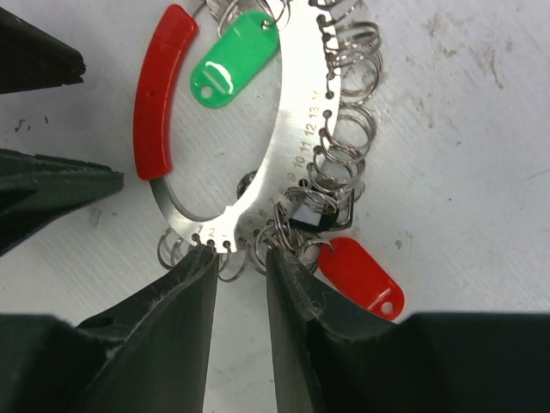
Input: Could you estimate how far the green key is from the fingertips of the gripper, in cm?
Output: About 9.0cm from the green key.
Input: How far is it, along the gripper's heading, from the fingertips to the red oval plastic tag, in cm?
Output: Something like 0.6cm.
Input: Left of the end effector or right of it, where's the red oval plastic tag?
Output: I'm going with right.
